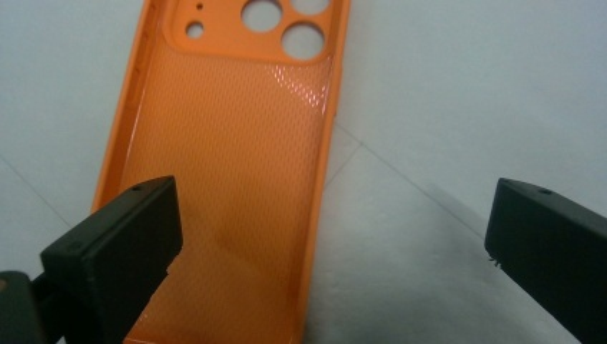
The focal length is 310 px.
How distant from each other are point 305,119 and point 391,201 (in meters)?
0.043

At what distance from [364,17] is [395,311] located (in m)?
0.110

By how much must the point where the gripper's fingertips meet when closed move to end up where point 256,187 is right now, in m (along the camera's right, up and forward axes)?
(-0.025, 0.001, 0.000)

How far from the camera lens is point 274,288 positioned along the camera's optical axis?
106 mm

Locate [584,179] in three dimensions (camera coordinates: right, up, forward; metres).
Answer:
(0.099, -0.003, 0.108)

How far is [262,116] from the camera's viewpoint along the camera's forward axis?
0.384ft

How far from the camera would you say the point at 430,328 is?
102 millimetres

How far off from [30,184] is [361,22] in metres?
0.143

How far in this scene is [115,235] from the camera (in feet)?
0.197

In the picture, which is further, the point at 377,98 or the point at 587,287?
the point at 377,98

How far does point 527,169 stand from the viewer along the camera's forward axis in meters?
0.110

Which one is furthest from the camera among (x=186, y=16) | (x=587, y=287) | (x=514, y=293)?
(x=186, y=16)

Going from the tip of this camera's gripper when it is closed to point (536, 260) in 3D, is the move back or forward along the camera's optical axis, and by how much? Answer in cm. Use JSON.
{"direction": "back", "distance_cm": 4.2}

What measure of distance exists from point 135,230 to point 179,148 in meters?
0.055

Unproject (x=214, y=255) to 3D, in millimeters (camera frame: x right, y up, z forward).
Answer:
(-31, -30, 109)

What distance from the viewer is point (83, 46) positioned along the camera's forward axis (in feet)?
0.418

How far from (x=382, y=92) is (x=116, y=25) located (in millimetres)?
113

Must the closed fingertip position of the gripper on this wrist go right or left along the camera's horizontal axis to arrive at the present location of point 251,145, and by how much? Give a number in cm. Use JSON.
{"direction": "left", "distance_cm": 2.8}

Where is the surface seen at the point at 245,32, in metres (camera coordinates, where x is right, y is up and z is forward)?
(-0.023, 0.055, 0.123)

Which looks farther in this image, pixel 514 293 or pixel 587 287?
pixel 514 293

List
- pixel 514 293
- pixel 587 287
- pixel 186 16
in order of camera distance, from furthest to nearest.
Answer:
pixel 186 16
pixel 514 293
pixel 587 287

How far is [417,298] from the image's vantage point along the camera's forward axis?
0.341 feet

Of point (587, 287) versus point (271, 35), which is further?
point (271, 35)

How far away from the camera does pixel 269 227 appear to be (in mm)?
110

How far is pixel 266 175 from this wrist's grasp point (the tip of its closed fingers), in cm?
2.2

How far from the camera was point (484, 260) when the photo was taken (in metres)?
0.105

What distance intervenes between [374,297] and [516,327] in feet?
0.153
